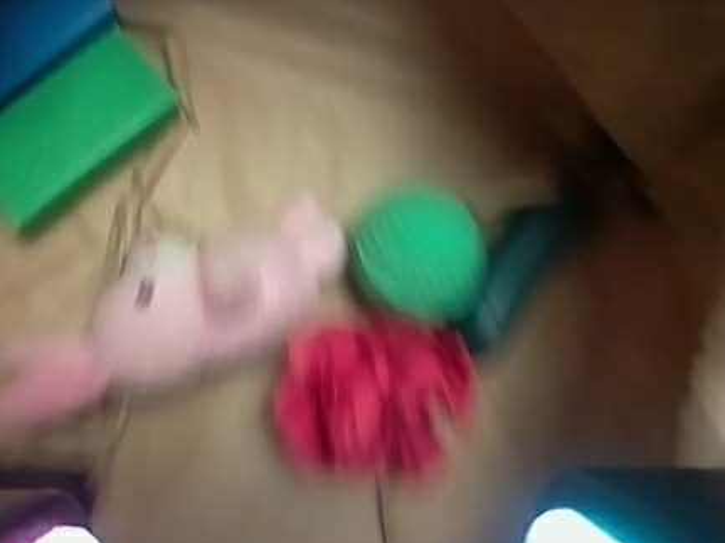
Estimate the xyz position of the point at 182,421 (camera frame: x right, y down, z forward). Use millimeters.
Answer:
(-56, 47, 166)

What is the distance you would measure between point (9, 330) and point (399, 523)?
0.138 m

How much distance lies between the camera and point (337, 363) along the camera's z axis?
0.169 metres

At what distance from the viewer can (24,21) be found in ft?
0.513

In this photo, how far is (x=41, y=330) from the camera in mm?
159

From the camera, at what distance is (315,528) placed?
0.559 feet

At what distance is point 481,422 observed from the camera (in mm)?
190

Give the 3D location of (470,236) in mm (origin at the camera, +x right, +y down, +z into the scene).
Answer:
(34, -11, 180)

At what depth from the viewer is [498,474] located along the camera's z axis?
0.185 m

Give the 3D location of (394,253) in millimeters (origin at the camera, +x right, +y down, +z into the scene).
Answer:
(10, -6, 174)

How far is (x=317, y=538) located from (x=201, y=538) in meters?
0.037

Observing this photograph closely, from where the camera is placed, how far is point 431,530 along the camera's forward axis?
0.582ft

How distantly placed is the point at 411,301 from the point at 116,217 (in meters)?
0.097

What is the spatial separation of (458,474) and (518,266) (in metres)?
0.072

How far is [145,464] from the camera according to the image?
0.161 meters

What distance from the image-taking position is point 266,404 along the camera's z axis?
0.173 metres
